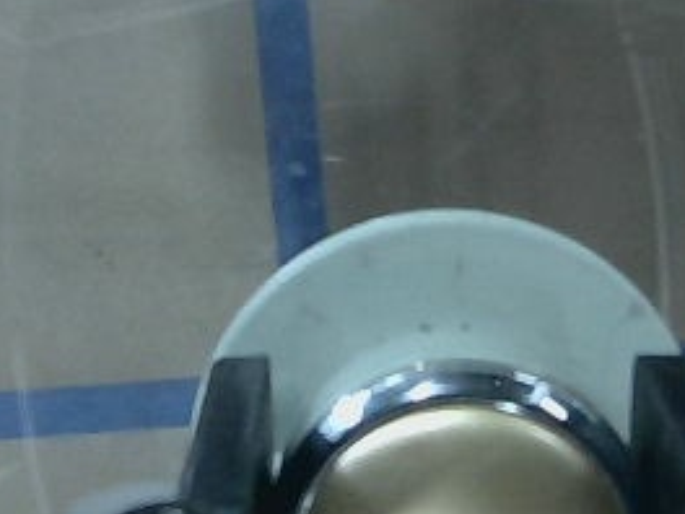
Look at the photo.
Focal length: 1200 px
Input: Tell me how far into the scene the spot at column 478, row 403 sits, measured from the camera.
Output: approx. 5.3 in
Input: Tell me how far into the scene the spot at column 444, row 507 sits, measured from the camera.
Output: approx. 5.4 in
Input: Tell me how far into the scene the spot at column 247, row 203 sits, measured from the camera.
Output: approx. 8.8 in
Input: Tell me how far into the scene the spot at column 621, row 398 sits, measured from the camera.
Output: approx. 6.0 in
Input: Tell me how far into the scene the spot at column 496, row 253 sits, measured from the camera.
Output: approx. 6.1 in
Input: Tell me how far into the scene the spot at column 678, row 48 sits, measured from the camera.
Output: approx. 8.6 in
